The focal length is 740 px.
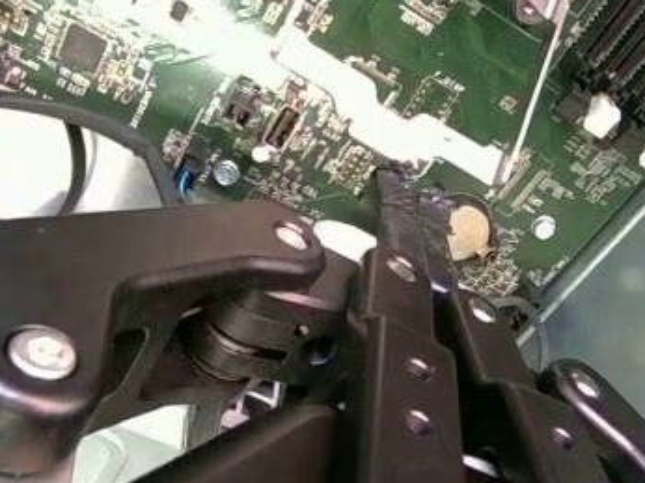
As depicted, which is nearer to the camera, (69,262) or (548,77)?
(69,262)

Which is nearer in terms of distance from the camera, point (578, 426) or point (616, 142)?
point (578, 426)

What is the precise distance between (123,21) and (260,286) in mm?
126

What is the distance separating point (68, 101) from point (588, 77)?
0.15m

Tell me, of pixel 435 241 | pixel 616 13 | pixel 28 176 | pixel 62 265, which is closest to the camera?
pixel 62 265

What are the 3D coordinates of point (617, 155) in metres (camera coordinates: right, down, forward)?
(0.089, -0.026, 0.221)

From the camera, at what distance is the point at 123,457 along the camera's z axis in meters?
0.18

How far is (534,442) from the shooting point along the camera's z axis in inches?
3.51

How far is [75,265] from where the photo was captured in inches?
3.31

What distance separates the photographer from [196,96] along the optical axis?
0.22 m

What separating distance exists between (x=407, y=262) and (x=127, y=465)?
9.4 cm

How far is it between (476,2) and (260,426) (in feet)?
0.50

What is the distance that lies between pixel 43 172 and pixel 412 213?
0.14 m

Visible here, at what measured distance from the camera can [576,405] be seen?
0.11 m

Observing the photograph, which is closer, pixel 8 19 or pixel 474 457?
pixel 474 457

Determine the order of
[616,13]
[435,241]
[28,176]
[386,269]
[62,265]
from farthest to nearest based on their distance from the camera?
1. [28,176]
2. [616,13]
3. [435,241]
4. [386,269]
5. [62,265]

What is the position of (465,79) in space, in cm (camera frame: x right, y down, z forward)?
(4.0, -4.6, 21.1)

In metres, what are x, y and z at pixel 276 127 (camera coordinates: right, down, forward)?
(-0.013, -0.031, 0.207)

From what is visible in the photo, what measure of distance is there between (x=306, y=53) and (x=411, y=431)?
14.8 centimetres

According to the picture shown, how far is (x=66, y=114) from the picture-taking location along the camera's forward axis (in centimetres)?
21.3

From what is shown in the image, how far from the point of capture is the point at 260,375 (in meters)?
0.11

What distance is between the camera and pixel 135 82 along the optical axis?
0.21m

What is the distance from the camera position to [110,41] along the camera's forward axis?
0.21 m
